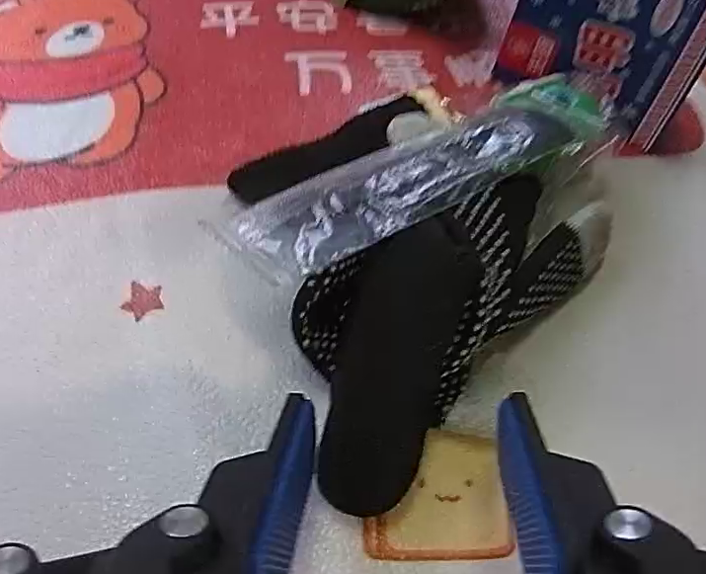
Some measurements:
Along the camera's viewing axis, the point at x=210, y=72 is 0.224 m out.
The z-distance from the camera to the point at x=83, y=472 is 0.135 m.
The 3D distance between the point at x=173, y=408 and the point at x=487, y=425 comes to 0.082 m.
The photo places the point at x=366, y=17 at a depth of 0.265 m.
